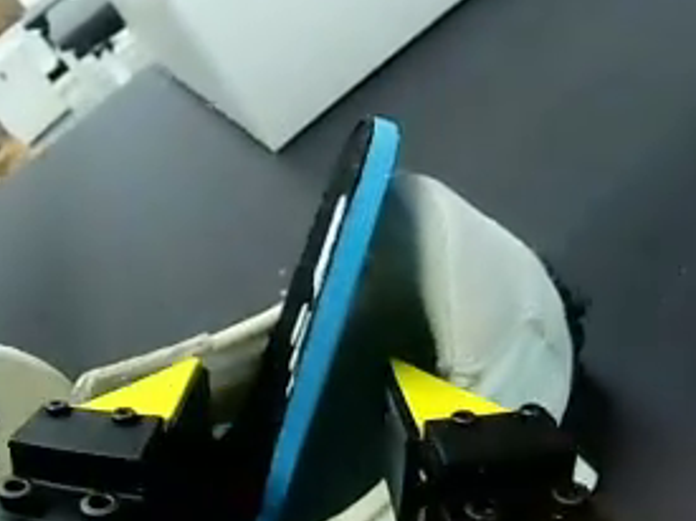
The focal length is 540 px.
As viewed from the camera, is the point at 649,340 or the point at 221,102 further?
the point at 221,102

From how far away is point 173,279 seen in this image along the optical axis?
0.328m

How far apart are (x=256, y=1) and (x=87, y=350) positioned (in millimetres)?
251

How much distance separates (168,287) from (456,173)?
0.189 m

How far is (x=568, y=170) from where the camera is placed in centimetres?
25.1

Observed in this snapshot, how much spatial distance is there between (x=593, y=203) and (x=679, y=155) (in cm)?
5.4

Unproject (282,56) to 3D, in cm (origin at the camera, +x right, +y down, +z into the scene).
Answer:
(-4.2, -13.3, 33.2)

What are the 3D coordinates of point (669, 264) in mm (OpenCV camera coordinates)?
(136, 7, 198)

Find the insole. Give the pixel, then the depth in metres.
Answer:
(317, 309), 0.100 metres

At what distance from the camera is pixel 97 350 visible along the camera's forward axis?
314 millimetres

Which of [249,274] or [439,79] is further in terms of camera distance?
[439,79]

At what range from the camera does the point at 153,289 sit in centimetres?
33.0

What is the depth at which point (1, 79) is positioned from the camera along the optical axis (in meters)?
2.852

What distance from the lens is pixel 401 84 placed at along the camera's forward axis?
359 millimetres

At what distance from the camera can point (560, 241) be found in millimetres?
230

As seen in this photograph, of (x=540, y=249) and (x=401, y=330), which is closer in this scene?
(x=401, y=330)

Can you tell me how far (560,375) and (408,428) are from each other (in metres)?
0.050

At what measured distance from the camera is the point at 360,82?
38.1 cm
